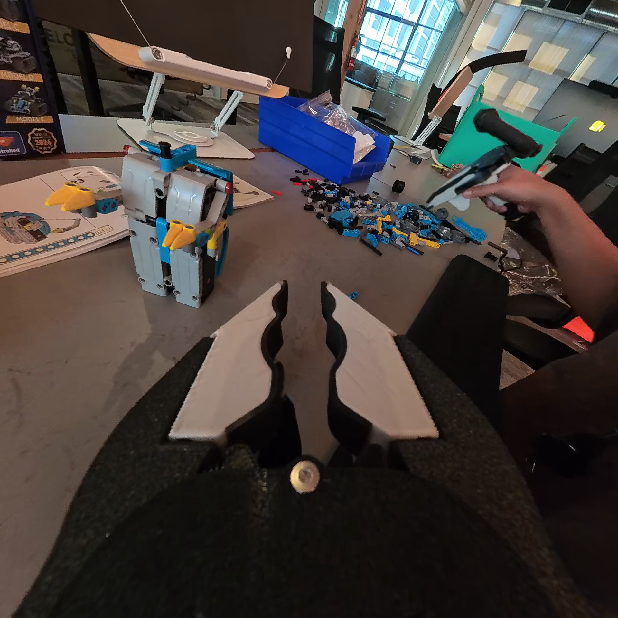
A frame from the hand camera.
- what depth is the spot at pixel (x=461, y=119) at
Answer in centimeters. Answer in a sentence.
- In this image, the depth of the spot at pixel (x=461, y=119) is roughly 120.9 centimeters.
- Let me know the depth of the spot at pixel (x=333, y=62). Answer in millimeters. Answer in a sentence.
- Seen from the camera, the spot at pixel (x=333, y=62) lies at a depth of 1567 millimeters.
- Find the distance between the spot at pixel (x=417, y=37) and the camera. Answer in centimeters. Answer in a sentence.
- From the viewpoint of this photo, the spot at pixel (x=417, y=37) is 489.5 centimeters away.
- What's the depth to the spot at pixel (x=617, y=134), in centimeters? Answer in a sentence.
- The depth of the spot at pixel (x=617, y=134) is 396.9 centimeters.
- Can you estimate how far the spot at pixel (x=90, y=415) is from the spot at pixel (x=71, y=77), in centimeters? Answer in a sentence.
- The straight-line distance between the spot at pixel (x=71, y=77) and the spot at pixel (x=90, y=415) is 399.2 centimeters.
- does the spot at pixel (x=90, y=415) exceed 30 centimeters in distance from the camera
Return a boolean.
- False
